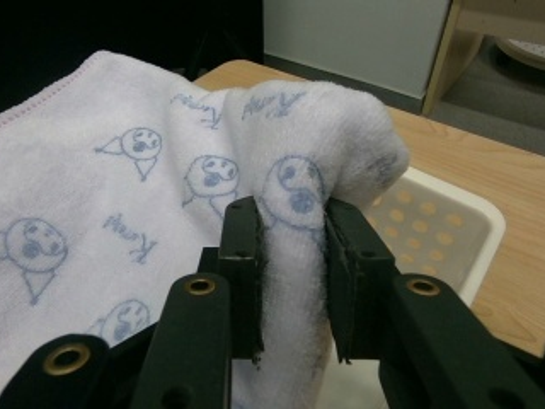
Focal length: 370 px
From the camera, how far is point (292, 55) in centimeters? 145
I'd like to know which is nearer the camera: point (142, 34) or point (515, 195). point (515, 195)
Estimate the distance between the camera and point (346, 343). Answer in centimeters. 8
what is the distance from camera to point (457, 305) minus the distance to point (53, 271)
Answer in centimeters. -5
